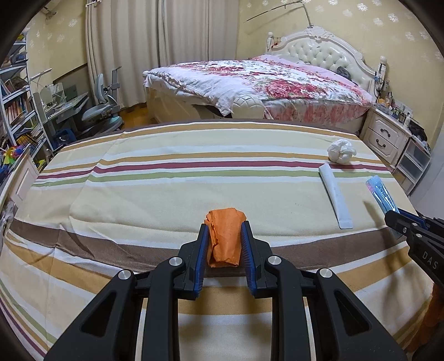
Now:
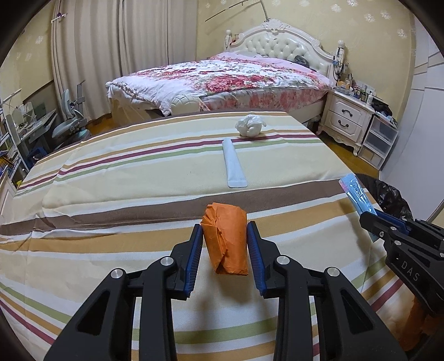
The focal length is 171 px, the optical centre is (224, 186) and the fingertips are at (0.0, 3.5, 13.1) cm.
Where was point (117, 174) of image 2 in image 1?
[193, 191]
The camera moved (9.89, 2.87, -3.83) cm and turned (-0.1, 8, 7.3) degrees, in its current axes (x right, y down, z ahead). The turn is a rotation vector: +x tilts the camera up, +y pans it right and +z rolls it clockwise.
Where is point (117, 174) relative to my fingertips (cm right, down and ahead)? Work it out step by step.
Same point in image 1: (193, 191)
Lens distortion: too large to triangulate
Depth by eye ≈ 21.8 cm
Right of the camera ≈ -16.0 cm
Down from the camera ≈ -1.8 cm
From the fingertips = (right, down, depth) - fingertips = (-16.0, -1.8, 21.8) - (0.0, 3.5, 13.1) = (-16.0, -5.3, 8.7) cm
Between the fingers? no
